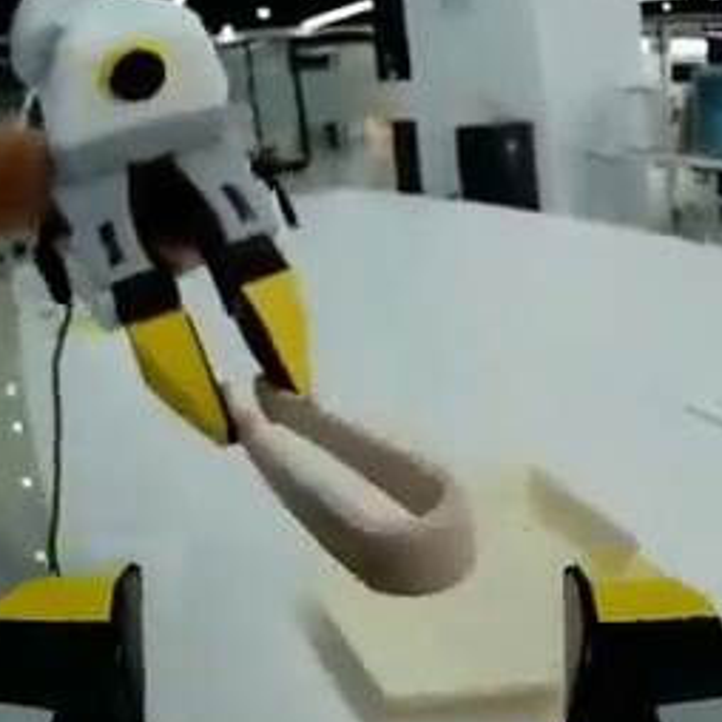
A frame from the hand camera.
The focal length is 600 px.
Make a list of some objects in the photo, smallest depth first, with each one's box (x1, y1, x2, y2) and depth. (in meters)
- cream square tray: [316, 466, 651, 708]; 0.334 m
- white cabinet: [577, 151, 654, 227]; 3.068 m

